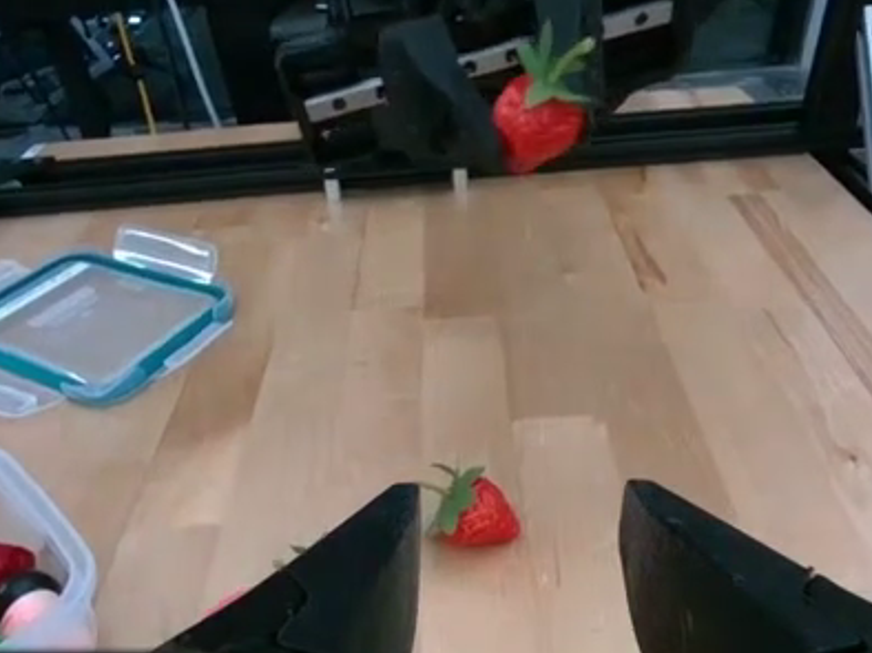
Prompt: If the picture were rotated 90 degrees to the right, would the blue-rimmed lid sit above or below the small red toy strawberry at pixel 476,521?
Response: above

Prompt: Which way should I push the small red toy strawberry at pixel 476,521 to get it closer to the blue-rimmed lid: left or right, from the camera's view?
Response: left

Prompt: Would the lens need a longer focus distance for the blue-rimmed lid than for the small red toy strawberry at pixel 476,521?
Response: yes

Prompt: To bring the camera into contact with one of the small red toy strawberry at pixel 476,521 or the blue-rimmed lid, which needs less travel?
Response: the small red toy strawberry

